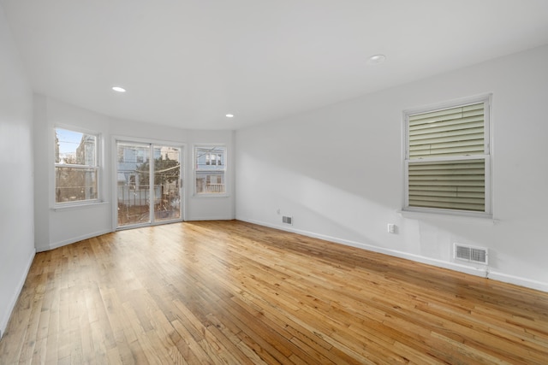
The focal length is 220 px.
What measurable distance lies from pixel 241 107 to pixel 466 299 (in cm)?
417

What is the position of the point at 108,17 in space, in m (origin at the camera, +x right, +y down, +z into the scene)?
(-1.40, -1.39, 1.86)

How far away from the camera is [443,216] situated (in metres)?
2.90

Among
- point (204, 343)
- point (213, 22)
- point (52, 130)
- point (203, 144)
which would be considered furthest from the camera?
point (203, 144)

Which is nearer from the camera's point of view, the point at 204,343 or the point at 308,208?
the point at 204,343

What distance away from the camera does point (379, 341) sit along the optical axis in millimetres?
1627

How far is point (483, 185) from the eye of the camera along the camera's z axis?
2.74 meters

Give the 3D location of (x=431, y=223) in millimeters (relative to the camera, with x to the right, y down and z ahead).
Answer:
(2144, 561, 3012)

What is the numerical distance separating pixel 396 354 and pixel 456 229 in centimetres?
207

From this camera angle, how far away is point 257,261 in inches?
125

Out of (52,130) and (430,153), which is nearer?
(430,153)

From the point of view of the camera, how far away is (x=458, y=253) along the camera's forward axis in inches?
110

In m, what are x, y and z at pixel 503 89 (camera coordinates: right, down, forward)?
(2.63, -1.07, 2.53)

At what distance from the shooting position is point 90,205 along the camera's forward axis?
171 inches

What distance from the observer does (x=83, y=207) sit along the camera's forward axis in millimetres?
4207

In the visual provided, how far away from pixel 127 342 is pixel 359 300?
2.00 meters

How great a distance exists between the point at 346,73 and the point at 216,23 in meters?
1.72

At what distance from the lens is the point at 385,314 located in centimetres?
196

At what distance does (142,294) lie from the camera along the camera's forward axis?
2.27m

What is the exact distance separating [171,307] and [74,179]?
3.74 m

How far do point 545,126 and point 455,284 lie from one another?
1916mm

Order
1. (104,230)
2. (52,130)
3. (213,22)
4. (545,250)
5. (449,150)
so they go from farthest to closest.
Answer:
(104,230), (52,130), (449,150), (545,250), (213,22)

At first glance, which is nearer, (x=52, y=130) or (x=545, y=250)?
(x=545, y=250)
